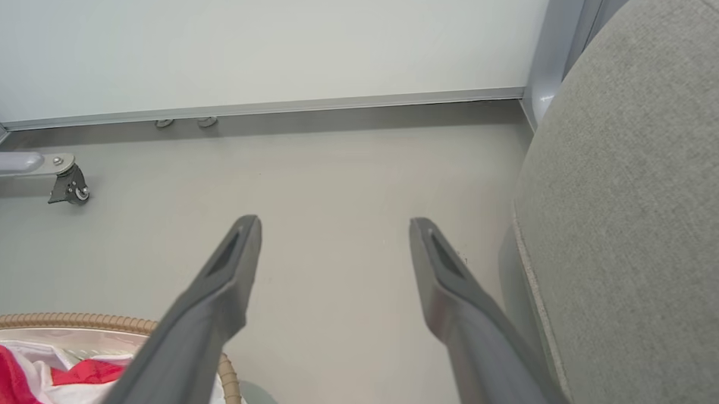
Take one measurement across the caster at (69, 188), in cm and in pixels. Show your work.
Actual size: about 5.9 cm
Opposite edges: (69, 203), (71, 166)
Apparent size = sqrt((71 - 69)^2 + (203 - 166)^2) = 37 px
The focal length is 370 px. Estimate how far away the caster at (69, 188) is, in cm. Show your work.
Depth = focal length * actual size / apparent size = 370 * 5.9 / 37 = 59.0 cm
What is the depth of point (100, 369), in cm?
31.2
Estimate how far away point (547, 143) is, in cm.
28.7
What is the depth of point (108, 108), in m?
0.644
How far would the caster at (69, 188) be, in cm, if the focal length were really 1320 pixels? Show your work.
Depth = focal length * actual size / apparent size = 1320 * 5.9 / 37 = 210.5 cm
